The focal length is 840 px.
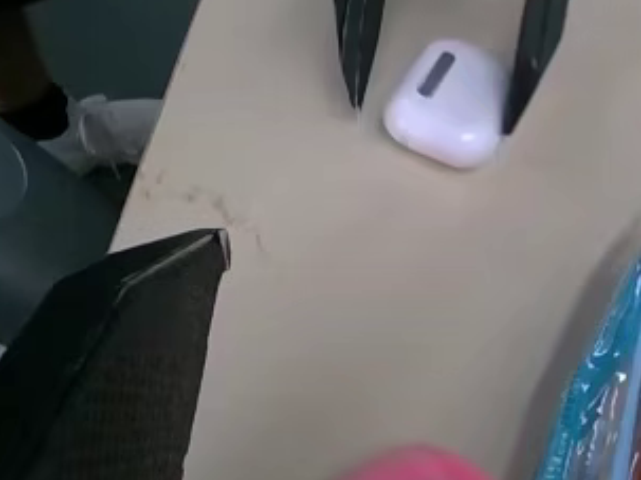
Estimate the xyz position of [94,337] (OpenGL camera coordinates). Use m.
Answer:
(-0.018, -0.008, -0.072)

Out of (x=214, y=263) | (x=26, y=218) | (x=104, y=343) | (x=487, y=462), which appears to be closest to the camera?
(x=104, y=343)

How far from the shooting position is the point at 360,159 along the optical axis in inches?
12.45

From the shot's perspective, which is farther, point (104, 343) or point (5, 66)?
point (5, 66)

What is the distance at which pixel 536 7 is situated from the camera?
0.919ft

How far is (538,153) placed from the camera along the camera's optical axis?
31.2 centimetres

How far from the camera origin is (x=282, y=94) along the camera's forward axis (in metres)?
0.333

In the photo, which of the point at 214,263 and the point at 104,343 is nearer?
the point at 104,343

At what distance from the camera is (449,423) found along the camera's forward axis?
0.261 metres

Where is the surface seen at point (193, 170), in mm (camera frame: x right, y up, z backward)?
(-45, 26, -315)

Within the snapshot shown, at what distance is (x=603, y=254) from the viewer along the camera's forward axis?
0.288 meters

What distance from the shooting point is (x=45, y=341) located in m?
0.072

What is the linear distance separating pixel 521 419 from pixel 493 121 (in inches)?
4.20

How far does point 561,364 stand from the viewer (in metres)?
0.270

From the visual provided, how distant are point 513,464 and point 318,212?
11.0 cm

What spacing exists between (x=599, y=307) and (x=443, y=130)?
0.272ft

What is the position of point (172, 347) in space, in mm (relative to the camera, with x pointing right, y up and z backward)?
(-14, -11, -88)

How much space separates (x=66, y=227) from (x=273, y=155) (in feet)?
0.654

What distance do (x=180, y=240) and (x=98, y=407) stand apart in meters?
0.030

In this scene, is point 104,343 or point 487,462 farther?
point 487,462

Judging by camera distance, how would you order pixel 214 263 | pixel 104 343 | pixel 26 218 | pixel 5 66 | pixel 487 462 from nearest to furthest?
pixel 104 343
pixel 214 263
pixel 487 462
pixel 26 218
pixel 5 66

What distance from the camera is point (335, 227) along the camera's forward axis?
0.990 feet

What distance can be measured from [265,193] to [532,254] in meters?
0.099
